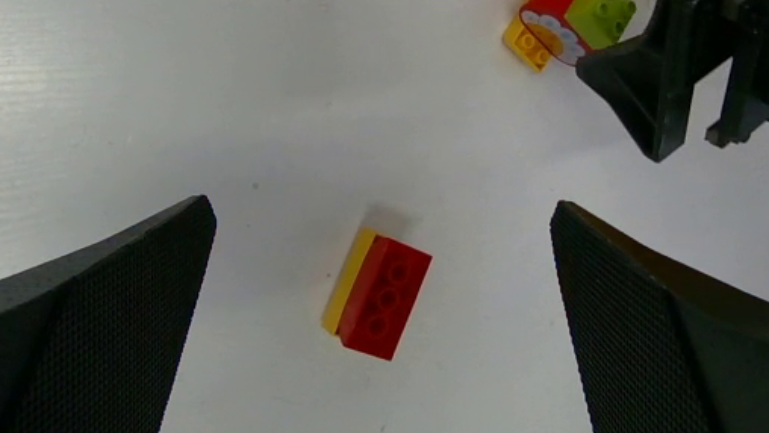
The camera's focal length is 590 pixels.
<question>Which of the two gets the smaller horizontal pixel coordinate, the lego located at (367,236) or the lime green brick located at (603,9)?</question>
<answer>the lego</answer>
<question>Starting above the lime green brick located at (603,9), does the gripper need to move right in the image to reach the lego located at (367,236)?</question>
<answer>no</answer>
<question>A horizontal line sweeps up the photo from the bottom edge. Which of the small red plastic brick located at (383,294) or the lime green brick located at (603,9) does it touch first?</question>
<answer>the small red plastic brick</answer>
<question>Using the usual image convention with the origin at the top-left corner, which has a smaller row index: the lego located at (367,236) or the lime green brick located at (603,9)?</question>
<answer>the lime green brick</answer>
